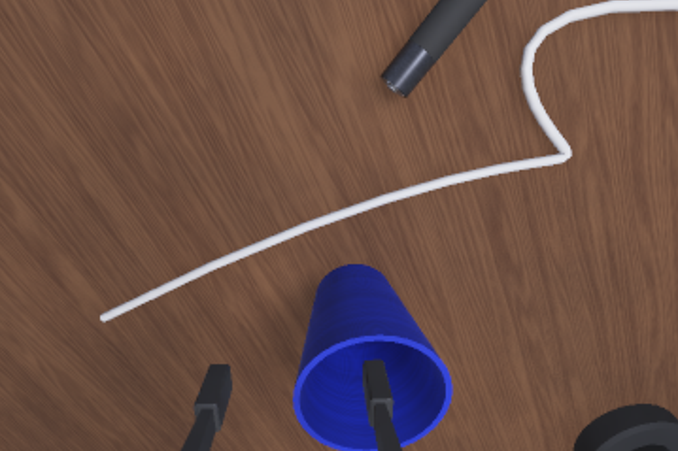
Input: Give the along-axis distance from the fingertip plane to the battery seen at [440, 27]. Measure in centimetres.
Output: 7.4 centimetres
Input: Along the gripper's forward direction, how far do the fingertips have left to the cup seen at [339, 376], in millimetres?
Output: 53 millimetres
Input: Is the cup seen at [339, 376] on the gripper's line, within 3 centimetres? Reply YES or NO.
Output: NO
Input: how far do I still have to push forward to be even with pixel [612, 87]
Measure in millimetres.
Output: 94 millimetres
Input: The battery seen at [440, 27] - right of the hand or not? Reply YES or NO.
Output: YES
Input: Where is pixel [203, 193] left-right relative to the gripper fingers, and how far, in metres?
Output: Left by 0.061 metres
